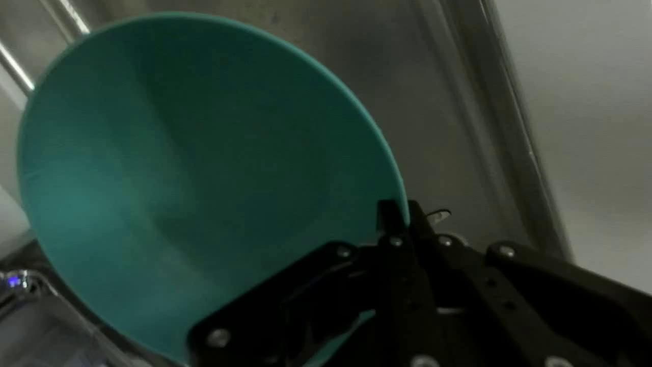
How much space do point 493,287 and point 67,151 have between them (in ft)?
0.653

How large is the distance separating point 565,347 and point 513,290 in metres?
0.022

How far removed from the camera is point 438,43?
42.9cm

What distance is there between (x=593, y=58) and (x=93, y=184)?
350 mm

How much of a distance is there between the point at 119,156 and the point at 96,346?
0.701ft

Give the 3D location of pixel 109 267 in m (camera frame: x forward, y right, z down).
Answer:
(0.207, -0.122, 0.046)

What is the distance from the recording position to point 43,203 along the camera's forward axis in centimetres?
18.4

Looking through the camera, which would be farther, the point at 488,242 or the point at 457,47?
the point at 488,242

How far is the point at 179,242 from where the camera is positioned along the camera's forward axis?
229mm

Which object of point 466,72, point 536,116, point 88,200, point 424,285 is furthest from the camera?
point 466,72

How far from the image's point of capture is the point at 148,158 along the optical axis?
21.0 centimetres

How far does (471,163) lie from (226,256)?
13.77 inches

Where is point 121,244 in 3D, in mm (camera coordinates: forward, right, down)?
(213, -118, 34)

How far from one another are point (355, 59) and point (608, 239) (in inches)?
12.68

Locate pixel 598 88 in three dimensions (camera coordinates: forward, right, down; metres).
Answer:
(0.291, 0.209, -0.075)

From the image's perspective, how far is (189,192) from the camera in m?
0.223

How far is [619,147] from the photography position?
30.7cm

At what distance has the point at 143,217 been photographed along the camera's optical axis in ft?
0.722

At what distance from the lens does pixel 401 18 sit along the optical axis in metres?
0.425

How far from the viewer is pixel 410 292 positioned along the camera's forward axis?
9.4 centimetres

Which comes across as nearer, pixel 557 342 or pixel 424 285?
pixel 557 342

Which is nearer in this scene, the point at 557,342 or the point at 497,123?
the point at 557,342

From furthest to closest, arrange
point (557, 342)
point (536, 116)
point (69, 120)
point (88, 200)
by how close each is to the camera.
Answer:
point (536, 116) > point (88, 200) > point (69, 120) > point (557, 342)
